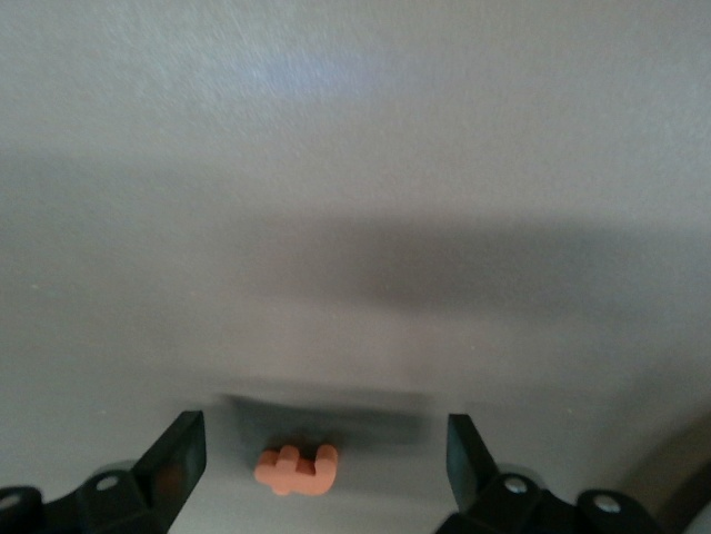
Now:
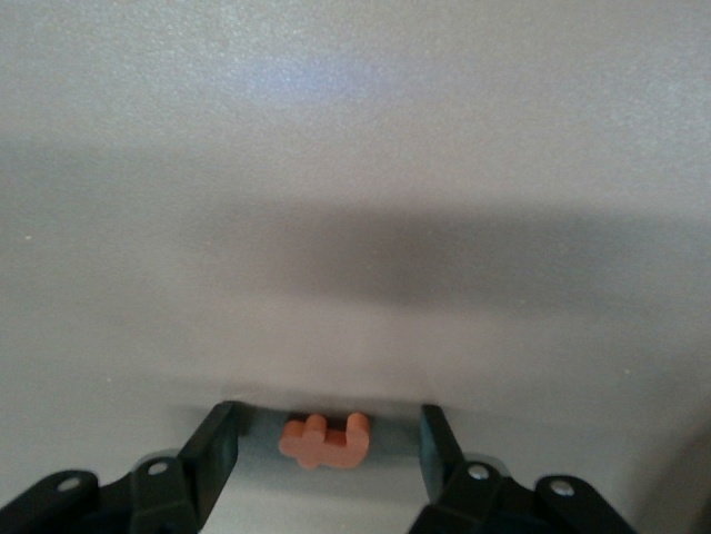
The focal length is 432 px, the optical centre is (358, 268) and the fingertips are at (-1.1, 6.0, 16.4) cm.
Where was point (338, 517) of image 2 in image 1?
out of view
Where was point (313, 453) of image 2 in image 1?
[286, 480]
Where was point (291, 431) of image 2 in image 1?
[266, 460]
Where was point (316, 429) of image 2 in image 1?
[289, 458]
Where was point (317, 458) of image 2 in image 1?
[288, 486]
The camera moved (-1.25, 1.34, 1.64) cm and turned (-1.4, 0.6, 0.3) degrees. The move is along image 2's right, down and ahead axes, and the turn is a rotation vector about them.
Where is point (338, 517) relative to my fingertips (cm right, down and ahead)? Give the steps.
Match in image 1: out of view, so can't triangulate
Depth ≈ 16.1 cm
Right of the camera = (x - centre x) × depth / focal length = (338 - 358) × 16.1 / 432 = -0.7 cm
Down from the camera = (y - centre y) × depth / focal length = (517 - 268) × 16.1 / 432 = 9.3 cm
From the fingertips = (right, down, depth) - fingertips = (-0.7, 9.3, 16.1) - (-1.1, 6.0, 16.4) = (0.4, 3.3, -0.3) cm
Between the fingers? no
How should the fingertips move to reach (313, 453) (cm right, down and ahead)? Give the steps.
Match in image 1: (286, 480)
Lens distortion: small
Without the rotation = (286, 480) rotated by (1.4, -0.6, -0.3) degrees = (283, 468)
Disparity in x = 283 - 313 = -30 px
Pixels from centre = 283 - 358 = -75 px
Depth = (focal length × move right - pixels from centre × move ahead) / disparity = (432 × (-1.25) - (-75) × 1.64) / (-30) = (-540 - (-123)) / (-30) = -417 / (-30) = 13.9 cm
Right of the camera = (x - centre x) × depth / focal length = (313 - 358) × 13.9 / 432 = -1.4 cm
Down from the camera = (y - centre y) × depth / focal length = (453 - 268) × 13.9 / 432 = 6.0 cm
From the fingertips = (right, down, depth) - fingertips = (-1.4, 6.0, 13.9) - (-1.1, 6.0, 16.4) = (-0.3, 0.0, -2.5) cm
Between the fingers? yes
